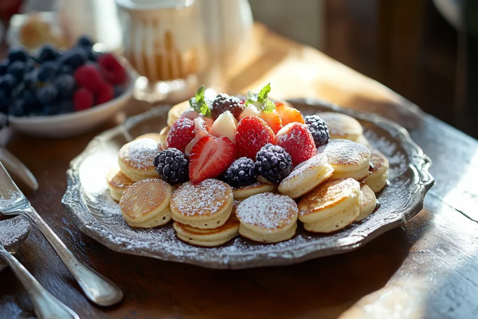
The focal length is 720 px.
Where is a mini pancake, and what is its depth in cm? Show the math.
Location: (208, 233)
Endpoints: (177, 236), (238, 231)
Size in pixels = √((238 - 177)² + (236 - 231)²) = 61 px
Physical size ≈ 4.4 cm
Depth = focal length × physical size / size in pixels = 720 × 4.4 / 61 = 51.9 cm
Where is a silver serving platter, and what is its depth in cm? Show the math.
Location: (239, 248)
Endpoints: (64, 208), (429, 188)
Size in pixels = √((429 - 64)² + (208 - 188)²) = 366 px
Physical size ≈ 27.4 cm
Depth = focal length × physical size / size in pixels = 720 × 27.4 / 366 = 53.9 cm
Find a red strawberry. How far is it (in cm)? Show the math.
Location: (210, 158)
Endpoints: (189, 177), (230, 139)
Size in pixels = √((230 - 189)² + (177 - 139)²) = 56 px
Physical size ≈ 4.3 cm
Depth = focal length × physical size / size in pixels = 720 × 4.3 / 56 = 55.3 cm
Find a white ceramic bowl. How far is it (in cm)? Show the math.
Location: (75, 117)
Endpoints: (15, 130), (134, 91)
Size in pixels = √((134 - 15)² + (130 - 91)²) = 125 px
Physical size ≈ 12.3 cm
Depth = focal length × physical size / size in pixels = 720 × 12.3 / 125 = 70.8 cm
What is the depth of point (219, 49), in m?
0.859
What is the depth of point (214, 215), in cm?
51.6
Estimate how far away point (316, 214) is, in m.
0.513
